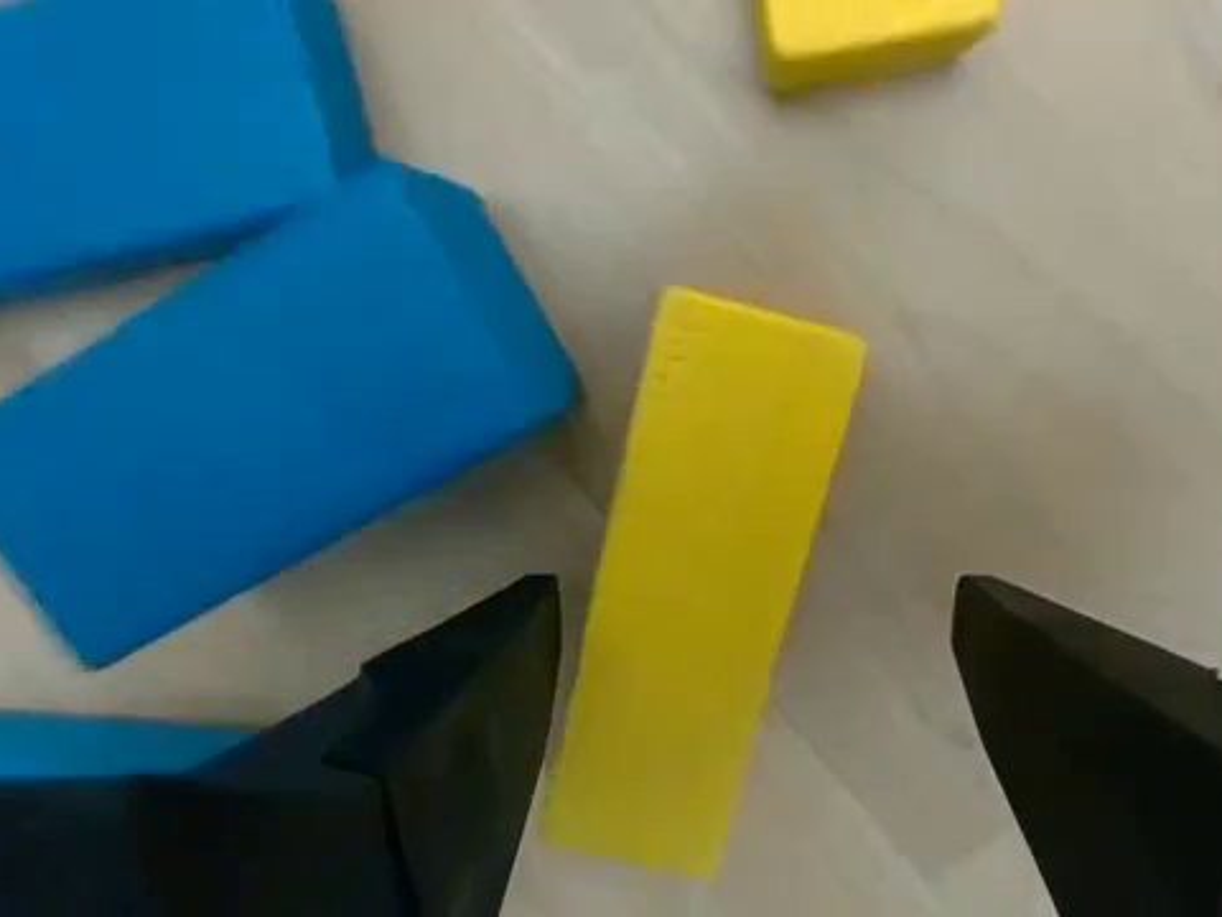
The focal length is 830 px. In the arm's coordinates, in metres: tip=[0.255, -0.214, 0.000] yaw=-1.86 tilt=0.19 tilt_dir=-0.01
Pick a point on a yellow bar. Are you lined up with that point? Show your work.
Yellow bar: pixel (706, 574)
Going straight down, the gripper lands at: (771, 604)
Offset right in the picture ≈ -0.009 m
Offset up in the picture ≈ 0.006 m
Picture right, in the arm's axes = (cos(yaw), sin(yaw)) = (cos(-1.86), sin(-1.86)) = (-0.285, -0.958)
Picture up, in the arm's axes = (-sin(yaw), cos(yaw)) = (0.958, -0.285)
Move = offset right * picture right + offset up * picture up = -0.009 * (-0.285, -0.958) + 0.006 * (0.958, -0.285) = (0.008, 0.007) m
Goal = tip + move = (0.255, -0.214) + (0.008, 0.007) = (0.263, -0.207) m
Distance to move = sqrt(0.008^2 + 0.007^2) = 0.011 m
Lined up (within 0.02 m)? 0.011 < 0.02, so yes
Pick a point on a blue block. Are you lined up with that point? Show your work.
Blue block: pixel (255, 439)
Going straight down, the gripper lands at: (771, 604)
Offset right in the picture ≈ -0.057 m
Offset up in the picture ≈ 0.025 m
Picture right, in the arm's axes = (cos(yaw), sin(yaw)) = (cos(-1.86), sin(-1.86)) = (-0.285, -0.958)
Picture up, in the arm's axes = (-sin(yaw), cos(yaw)) = (0.958, -0.285)
Move = offset right * picture right + offset up * picture up = -0.057 * (-0.285, -0.958) + 0.025 * (0.958, -0.285) = (0.040, 0.047) m
Goal = tip + move = (0.255, -0.214) + (0.040, 0.047) = (0.295, -0.167) m
Distance to move = sqrt(0.040^2 + 0.047^2) = 0.062 m
Lined up (within 0.02 m)? 0.062 >= 0.02, so no
